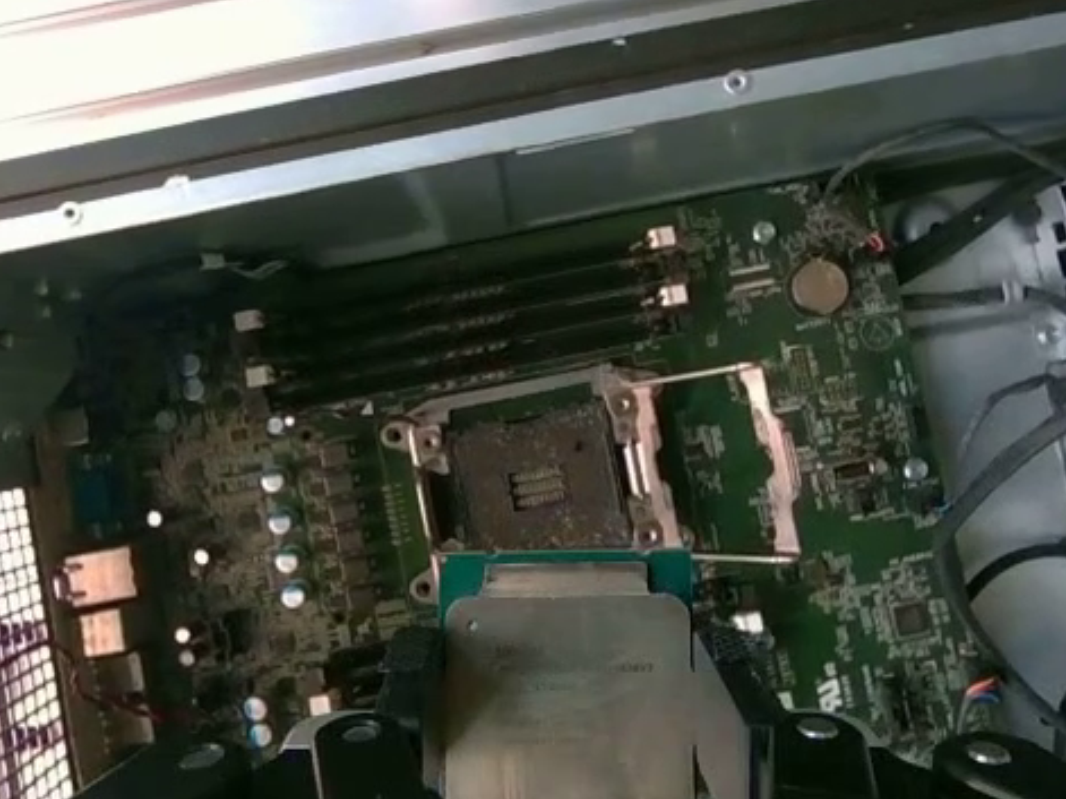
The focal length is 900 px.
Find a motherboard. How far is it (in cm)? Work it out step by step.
Pixel: (677, 376)
Endpoints: (138, 562), (930, 461)
Span in pixels = √((930 − 138)² + (562 − 461)²) = 798 px
True span ≈ 28.3 cm
Depth = focal length × true span / span in pixels = 900 × 28.3 / 798 = 31.9 cm
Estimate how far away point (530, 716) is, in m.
0.15
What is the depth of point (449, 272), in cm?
32.8
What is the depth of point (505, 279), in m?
0.33
